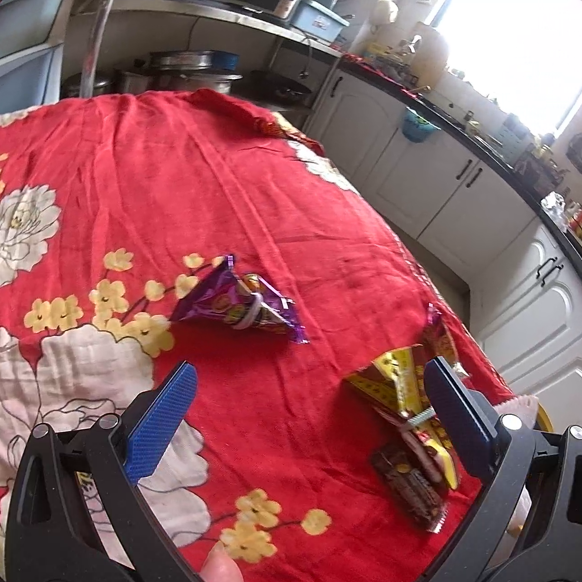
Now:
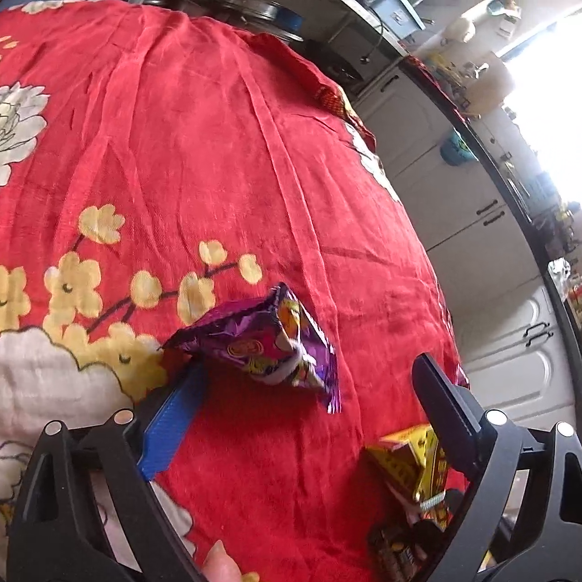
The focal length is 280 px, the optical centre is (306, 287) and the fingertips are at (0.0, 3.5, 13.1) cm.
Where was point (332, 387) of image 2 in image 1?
[297, 327]
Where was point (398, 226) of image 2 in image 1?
[346, 208]
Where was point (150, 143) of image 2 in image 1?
[137, 205]
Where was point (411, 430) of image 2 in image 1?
[379, 356]
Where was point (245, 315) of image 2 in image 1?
[215, 281]
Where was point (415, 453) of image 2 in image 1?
[382, 370]
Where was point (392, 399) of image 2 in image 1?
[363, 339]
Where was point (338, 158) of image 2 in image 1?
[284, 172]
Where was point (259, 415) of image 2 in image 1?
[243, 356]
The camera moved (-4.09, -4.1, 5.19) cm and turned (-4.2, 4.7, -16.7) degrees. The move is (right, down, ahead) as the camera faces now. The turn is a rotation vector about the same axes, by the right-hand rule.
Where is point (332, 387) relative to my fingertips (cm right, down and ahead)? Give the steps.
Same point in image 1: (297, 327)
Lens distortion: small
With the camera's turn undone = (297, 327) rotated by (4.2, -4.7, 16.7) degrees = (266, 299)
Disparity in y = 299 - 387 = -88 px
Pixels from centre = 299 - 287 = 12 px
Depth = (focal length * move down - pixels from centre * move ahead) / disparity = (280 * (-4.1) - 12 * 5.19) / (-88) = (-1148 - 62.28) / (-88) = -1210.28 / (-88) = 13.8 cm
Right of the camera ≈ 1.4 cm
Down from the camera ≈ 5.2 cm
Offset = (right, down, depth) - fingertips = (1.4, 5.2, 13.8) - (0.0, 3.5, 13.1) = (1.4, 1.7, 0.7) cm
Is that point where the fingertips would close? no
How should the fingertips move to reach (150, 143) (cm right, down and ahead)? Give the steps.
Same point in image 1: (137, 205)
Lens distortion: too large to triangulate
Depth by eye ≈ 12.7 cm
Right of the camera ≈ -9.0 cm
Down from the camera ≈ -8.3 cm
Offset = (right, down, depth) - fingertips = (-9.0, -8.3, 12.7) - (0.0, 3.5, 13.1) = (-9.0, -11.8, -0.4) cm
Is that point where the fingertips would close? no
